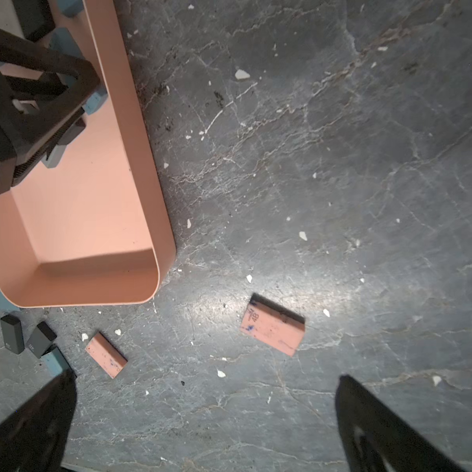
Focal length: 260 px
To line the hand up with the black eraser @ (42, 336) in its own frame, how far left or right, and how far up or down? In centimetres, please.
Left: 19.9 cm, then down: 15.2 cm
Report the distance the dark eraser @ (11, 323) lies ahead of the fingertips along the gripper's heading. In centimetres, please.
About 18.6 cm
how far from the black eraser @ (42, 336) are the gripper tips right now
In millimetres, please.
About 301 mm
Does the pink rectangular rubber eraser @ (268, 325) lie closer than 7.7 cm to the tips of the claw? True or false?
False
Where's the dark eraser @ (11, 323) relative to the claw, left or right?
Left
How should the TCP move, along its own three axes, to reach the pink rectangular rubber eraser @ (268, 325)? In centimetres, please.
Right: 4.4 cm, then down: 6.2 cm, then forward: 9.3 cm
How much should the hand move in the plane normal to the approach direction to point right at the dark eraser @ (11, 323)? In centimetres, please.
Left: 24.9 cm, then down: 15.1 cm
